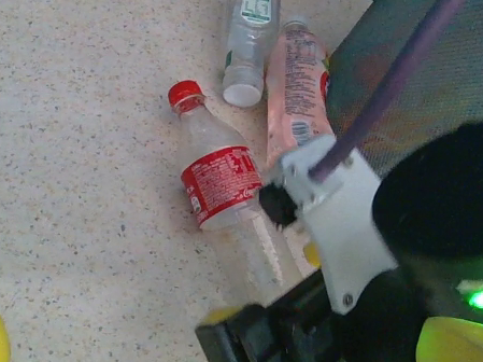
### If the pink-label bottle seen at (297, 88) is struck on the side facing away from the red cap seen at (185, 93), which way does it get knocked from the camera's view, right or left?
Left.

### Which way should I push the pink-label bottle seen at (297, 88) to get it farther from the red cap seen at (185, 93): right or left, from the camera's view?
Right.

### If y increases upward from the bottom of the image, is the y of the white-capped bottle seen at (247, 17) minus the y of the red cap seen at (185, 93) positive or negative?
Positive.

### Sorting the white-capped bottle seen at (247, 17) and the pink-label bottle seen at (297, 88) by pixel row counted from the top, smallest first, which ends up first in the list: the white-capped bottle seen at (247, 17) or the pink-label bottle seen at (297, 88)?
The white-capped bottle.

